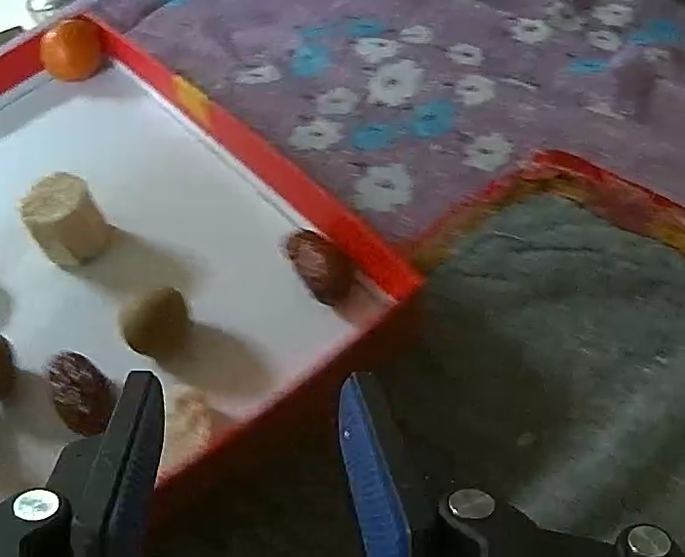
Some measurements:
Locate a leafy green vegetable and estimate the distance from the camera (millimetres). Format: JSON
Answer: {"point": null, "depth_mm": null}
Point to a gray mat, then give the depth in millimetres. Format: JSON
Answer: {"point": [577, 423], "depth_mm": 171}
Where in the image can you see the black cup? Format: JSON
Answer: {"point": null}
How far into the scene is the spot at 565,359, counting from the camera (millimetres)? Format: JSON
Answer: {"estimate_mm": 183}
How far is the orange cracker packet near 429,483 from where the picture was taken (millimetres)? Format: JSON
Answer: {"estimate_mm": null}
